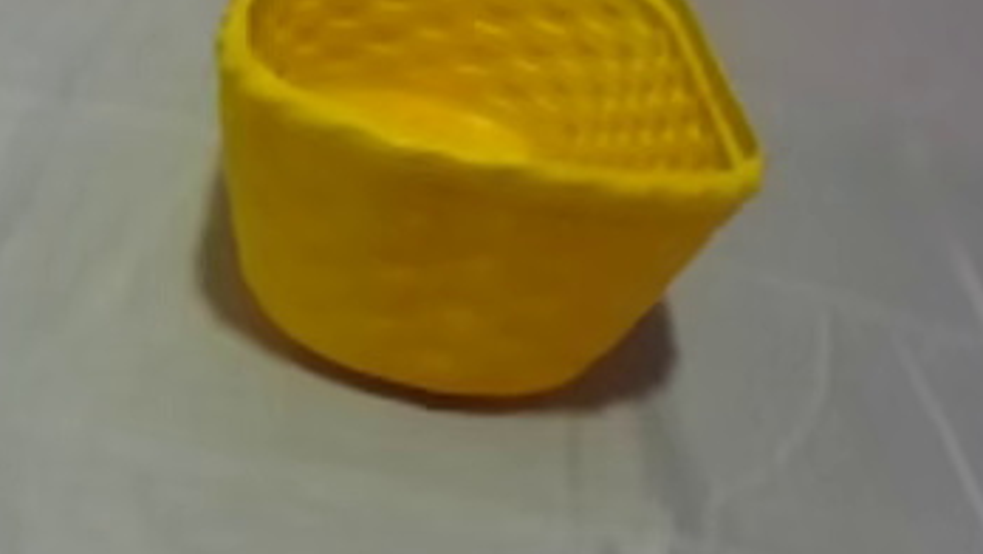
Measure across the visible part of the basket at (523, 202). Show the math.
Actual size ≈ 15.6 cm
Edges: (221, 74), (715, 226)
Size in the image = √((715 - 221)² + (226 - 74)²) = 517 px
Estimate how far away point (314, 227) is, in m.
0.33
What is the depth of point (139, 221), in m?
0.41
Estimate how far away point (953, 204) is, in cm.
58.7
